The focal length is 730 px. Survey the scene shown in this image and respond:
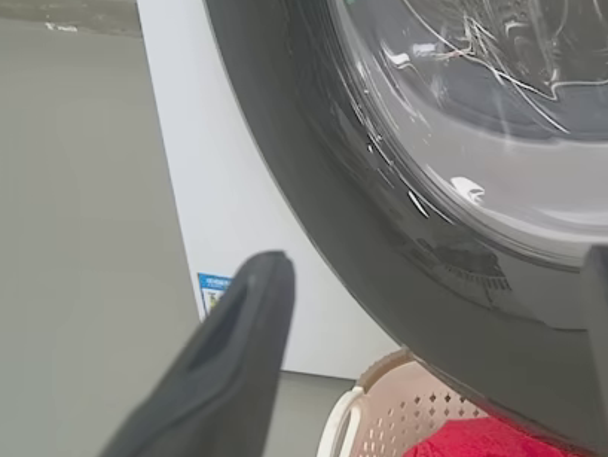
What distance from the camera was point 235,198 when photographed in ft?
1.962

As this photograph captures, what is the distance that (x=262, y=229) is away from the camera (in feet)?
1.998

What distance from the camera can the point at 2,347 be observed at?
81.4 cm

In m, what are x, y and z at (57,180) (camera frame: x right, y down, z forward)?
(-0.321, -0.064, 1.039)

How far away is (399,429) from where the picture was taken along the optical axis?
1.895ft

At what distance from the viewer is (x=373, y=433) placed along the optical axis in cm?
56.0

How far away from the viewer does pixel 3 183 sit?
104.5cm

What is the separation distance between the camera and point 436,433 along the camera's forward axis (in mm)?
527

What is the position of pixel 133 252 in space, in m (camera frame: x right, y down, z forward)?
(-0.194, 0.028, 0.908)

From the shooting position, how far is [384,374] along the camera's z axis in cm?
56.2

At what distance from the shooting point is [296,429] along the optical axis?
680 mm
